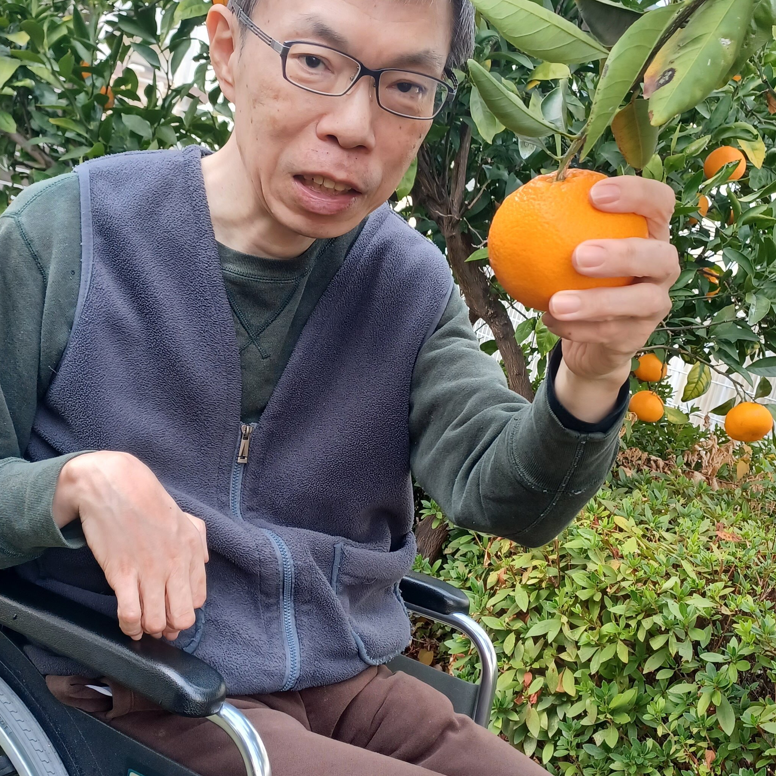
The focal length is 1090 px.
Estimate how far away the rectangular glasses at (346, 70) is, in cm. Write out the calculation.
Edges: (234, 15), (454, 92)
True span ~ 17.2 cm
Span in pixels = sqrt((454 - 234)**2 + (92 - 15)**2) = 233 px
Distance = focal length * true span / span in pixels = 1090 * 17.2 / 233 = 80.5 cm
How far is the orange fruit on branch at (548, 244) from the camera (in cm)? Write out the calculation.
Edges: (488, 235), (648, 235)
True span ~ 7.8 cm
Span in pixels = 648 - 488 = 160 px
Distance = focal length * true span / span in pixels = 1090 * 7.8 / 160 = 53.1 cm
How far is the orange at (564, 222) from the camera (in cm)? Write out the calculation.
Edges: (488, 236), (648, 235)
True span ~ 7.8 cm
Span in pixels = sqrt((648 - 488)**2 + (236 - 235)**2) = 160 px
Distance = focal length * true span / span in pixels = 1090 * 7.8 / 160 = 53.1 cm
